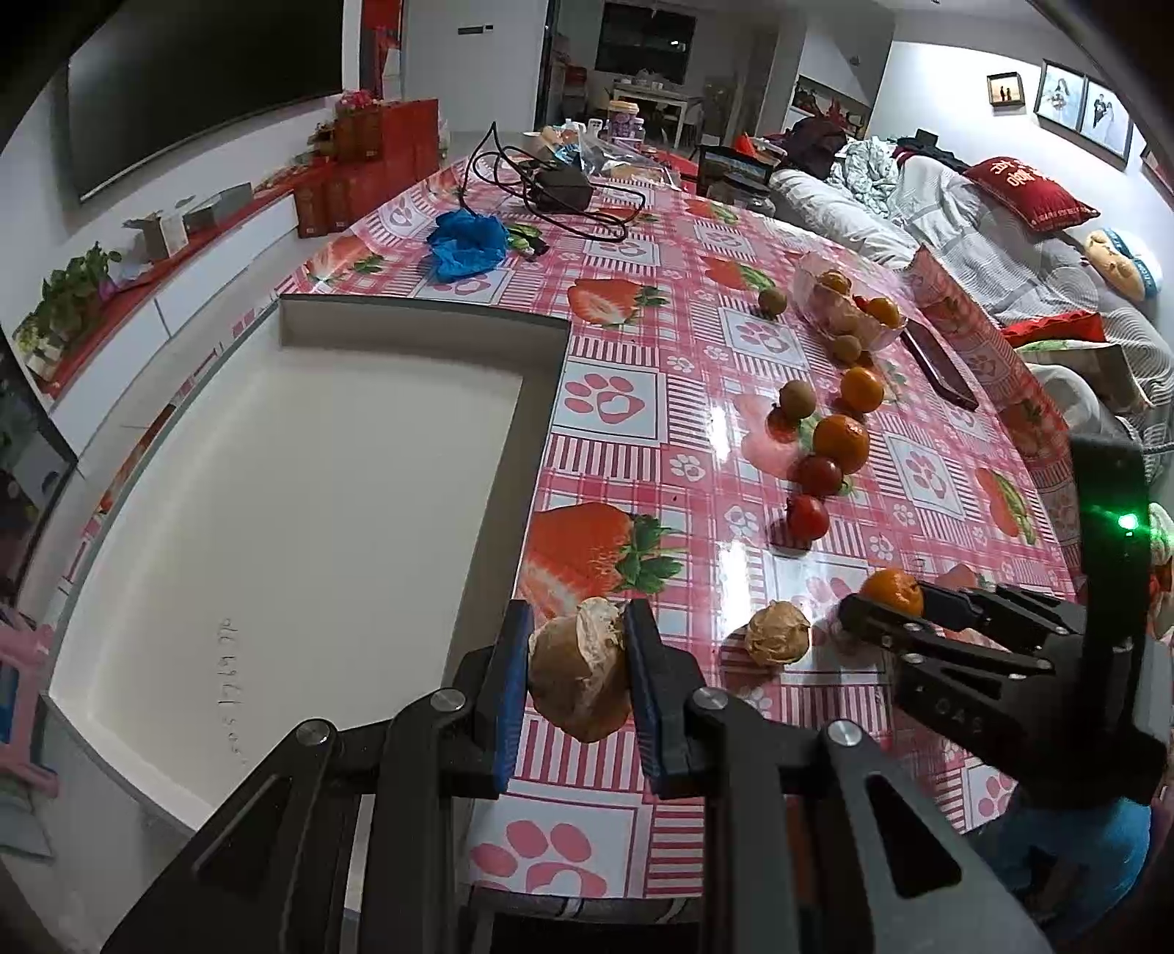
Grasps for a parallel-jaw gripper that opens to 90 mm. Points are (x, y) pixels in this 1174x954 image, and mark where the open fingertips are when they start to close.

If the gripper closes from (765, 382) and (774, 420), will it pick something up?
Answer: No

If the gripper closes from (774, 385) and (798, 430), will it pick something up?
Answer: Yes

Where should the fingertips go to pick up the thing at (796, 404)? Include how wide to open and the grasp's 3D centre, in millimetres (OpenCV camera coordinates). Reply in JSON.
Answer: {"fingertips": [[752, 396], [829, 415]], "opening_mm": 63, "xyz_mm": [146, -64, 275]}

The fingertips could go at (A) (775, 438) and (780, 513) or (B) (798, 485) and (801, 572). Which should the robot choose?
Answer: B

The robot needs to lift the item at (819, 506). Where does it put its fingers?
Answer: [[758, 520], [840, 528]]

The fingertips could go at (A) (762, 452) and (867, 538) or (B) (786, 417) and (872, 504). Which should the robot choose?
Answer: B

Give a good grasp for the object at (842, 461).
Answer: [[790, 433], [860, 495]]

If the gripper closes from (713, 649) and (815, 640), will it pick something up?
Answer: Yes

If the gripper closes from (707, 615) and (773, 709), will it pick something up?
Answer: No

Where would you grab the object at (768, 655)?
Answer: [[737, 596], [798, 689]]

